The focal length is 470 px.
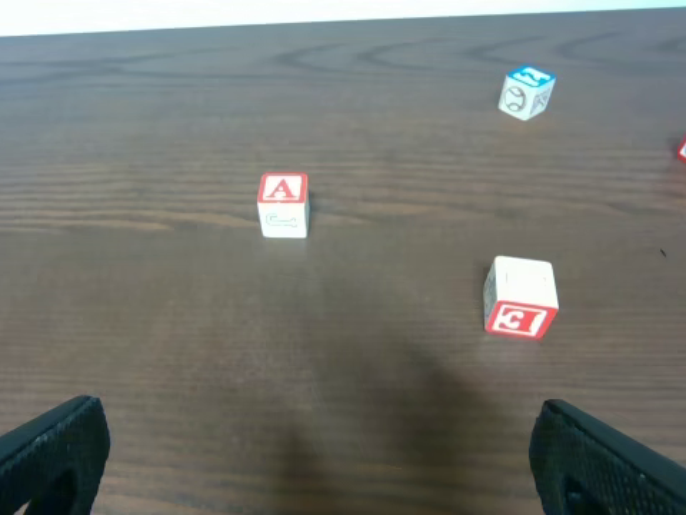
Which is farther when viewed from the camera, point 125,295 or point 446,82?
point 446,82

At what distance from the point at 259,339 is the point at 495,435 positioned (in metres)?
0.128

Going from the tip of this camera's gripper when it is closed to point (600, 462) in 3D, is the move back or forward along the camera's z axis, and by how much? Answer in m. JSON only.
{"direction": "back", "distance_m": 0.020}

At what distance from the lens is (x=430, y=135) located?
0.390 metres

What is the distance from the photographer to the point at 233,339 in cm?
25.4

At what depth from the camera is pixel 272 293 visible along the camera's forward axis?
27.6 cm

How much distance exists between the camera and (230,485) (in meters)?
0.204

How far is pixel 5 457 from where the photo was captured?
0.211ft

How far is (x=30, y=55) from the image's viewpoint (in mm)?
504

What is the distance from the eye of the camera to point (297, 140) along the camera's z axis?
1.259ft

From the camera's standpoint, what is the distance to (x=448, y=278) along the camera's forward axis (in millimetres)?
286

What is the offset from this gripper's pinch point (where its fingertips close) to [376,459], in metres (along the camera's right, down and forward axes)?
(0.022, 0.059, 0.118)

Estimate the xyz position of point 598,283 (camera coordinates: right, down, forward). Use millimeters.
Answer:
(151, 16, 284)

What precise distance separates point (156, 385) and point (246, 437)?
0.186 ft

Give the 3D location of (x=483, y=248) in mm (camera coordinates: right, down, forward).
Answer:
(90, -6, 304)

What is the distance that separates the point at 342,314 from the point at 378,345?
28 millimetres

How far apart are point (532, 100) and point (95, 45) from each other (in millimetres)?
476

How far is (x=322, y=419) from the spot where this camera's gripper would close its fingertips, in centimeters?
13.8

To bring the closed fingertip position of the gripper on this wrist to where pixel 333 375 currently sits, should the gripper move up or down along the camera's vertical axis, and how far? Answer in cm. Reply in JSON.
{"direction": "down", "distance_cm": 2.7}

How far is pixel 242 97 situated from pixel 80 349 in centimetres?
27.7

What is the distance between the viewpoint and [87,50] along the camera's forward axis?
1.673 feet

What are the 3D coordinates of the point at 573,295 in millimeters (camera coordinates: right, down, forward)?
(134, 22, 278)

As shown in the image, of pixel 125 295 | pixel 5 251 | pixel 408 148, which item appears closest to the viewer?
pixel 125 295

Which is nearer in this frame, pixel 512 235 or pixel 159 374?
pixel 159 374

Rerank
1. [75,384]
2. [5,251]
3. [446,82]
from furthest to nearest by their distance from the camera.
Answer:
[446,82], [5,251], [75,384]

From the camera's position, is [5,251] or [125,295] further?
[5,251]

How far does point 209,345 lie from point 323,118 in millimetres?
238
